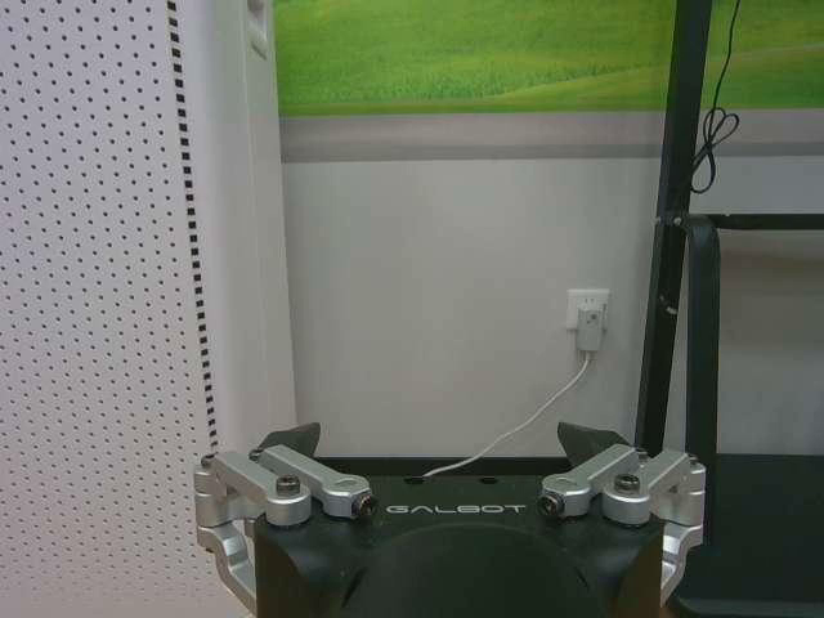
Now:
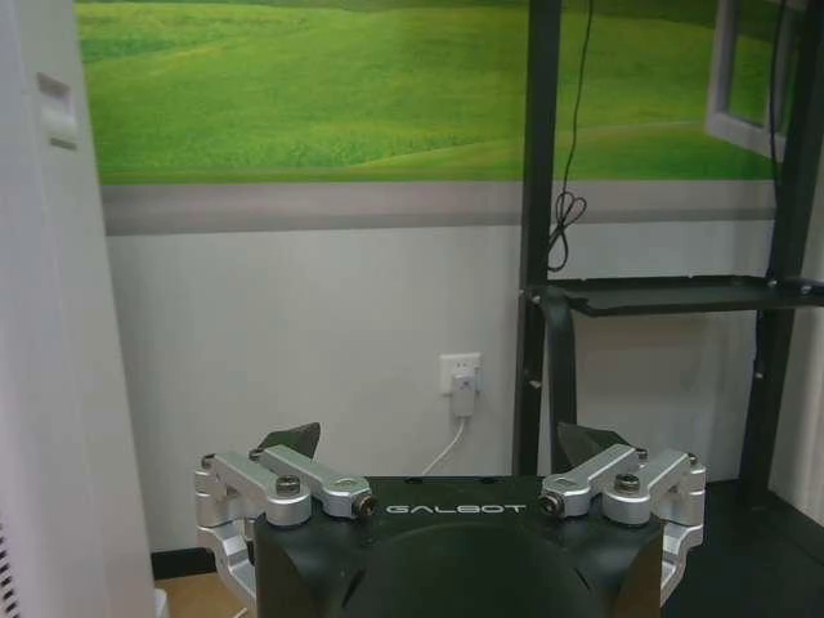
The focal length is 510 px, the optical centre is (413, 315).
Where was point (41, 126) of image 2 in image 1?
[247, 31]
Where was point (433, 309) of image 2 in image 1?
[563, 242]
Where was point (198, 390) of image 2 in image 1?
[339, 309]
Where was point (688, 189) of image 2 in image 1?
out of view
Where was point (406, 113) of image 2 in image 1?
[546, 44]
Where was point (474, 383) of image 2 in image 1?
[601, 319]
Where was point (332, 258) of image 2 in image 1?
[468, 187]
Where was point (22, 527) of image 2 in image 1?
[224, 356]
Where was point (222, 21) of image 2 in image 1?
out of view
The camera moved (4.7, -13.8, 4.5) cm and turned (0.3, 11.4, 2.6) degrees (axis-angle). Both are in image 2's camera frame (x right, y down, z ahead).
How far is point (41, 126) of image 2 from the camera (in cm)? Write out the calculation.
Same point in image 1: (247, 31)
Lens distortion: small
With the camera's turn undone = (247, 31) rotated by (-0.3, -11.4, -2.6) degrees = (112, 19)
Parallax in y = 19 - 126 = -107 px
Pixels from centre = 19 - 315 = -296 px
Depth = (focal length * move down - pixels from centre * move ahead) / parallax = (510 * (-13.8) - (-296) * 4.5) / (-107) = (-7038 - (-1332)) / (-107) = -5706 / (-107) = 53.3 cm
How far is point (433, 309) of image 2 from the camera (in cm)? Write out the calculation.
Same point in image 1: (563, 242)
Lens distortion: small
With the camera's turn undone = (563, 242) rotated by (-0.3, -11.4, -2.6) degrees = (454, 243)
Parallax in y = 243 - 309 = -66 px
Pixels from centre = 243 - 315 = -72 px
Depth = (focal length * move down - pixels from centre * move ahead) / parallax = (510 * (-13.8) - (-72) * 4.5) / (-66) = (-7038 - (-324)) / (-66) = -6714 / (-66) = 101.7 cm
